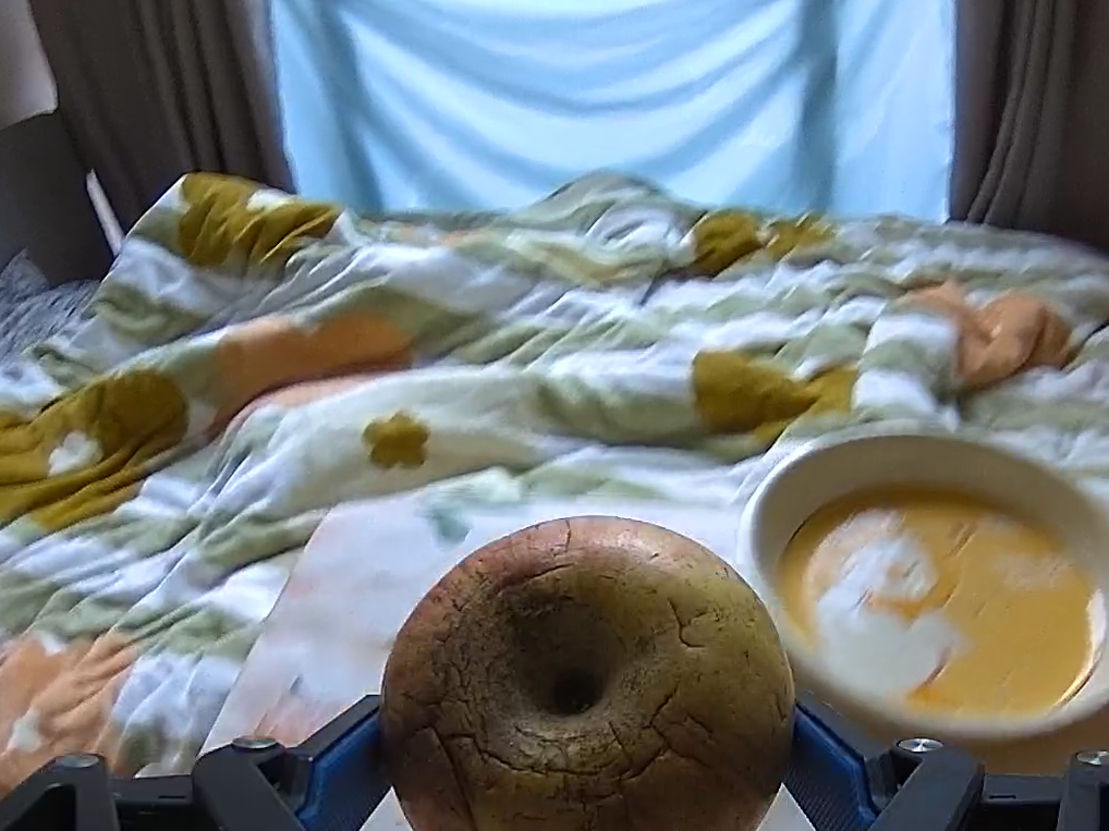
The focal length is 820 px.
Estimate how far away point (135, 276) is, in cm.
96.5
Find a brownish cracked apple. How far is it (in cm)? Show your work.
Location: (588, 711)
Opposite edges: (382, 696), (791, 733)
Size in the image = sqrt((791 - 382)**2 + (733 - 696)**2) = 411 px
True size ~ 6.3 cm
Depth = focal length * true size / size in the image = 820 * 6.3 / 411 = 12.6 cm
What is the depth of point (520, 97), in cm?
139.0
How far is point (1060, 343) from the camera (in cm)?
86.5
